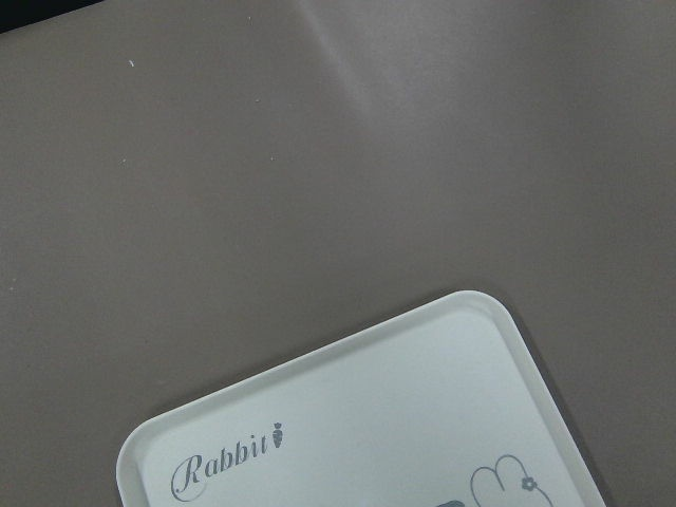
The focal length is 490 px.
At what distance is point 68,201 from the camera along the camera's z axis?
0.40 m

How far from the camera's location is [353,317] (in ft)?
1.25

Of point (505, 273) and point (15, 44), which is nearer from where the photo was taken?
point (505, 273)

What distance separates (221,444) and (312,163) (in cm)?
23.1

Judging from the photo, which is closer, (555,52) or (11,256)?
(11,256)

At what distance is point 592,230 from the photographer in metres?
0.40

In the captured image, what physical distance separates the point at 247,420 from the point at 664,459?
12.08 inches

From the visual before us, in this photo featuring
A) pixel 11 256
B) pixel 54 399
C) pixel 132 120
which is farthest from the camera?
pixel 132 120

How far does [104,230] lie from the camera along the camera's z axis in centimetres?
39.6

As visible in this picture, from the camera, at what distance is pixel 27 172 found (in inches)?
16.08

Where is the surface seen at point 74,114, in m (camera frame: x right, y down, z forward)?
(-0.228, -0.122, 0.423)

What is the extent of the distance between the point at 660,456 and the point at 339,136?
1.145 ft

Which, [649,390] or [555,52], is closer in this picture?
[649,390]

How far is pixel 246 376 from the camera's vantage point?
369 mm

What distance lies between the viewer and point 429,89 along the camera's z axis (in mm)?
435

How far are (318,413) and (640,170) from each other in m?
0.34

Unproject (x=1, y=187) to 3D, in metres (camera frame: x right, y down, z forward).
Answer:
(-0.279, -0.057, 0.405)

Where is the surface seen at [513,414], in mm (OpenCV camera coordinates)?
(129, 116, 361)

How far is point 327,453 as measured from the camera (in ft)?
1.16

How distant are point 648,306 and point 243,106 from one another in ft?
1.22

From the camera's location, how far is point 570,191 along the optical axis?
41.1cm

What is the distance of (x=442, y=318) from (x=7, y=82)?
0.42 meters

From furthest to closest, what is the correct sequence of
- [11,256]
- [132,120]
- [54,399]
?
[132,120]
[11,256]
[54,399]
